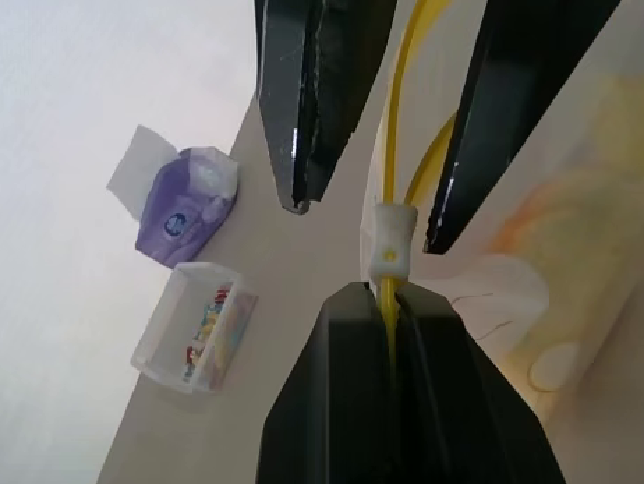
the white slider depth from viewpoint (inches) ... 3.5
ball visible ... false
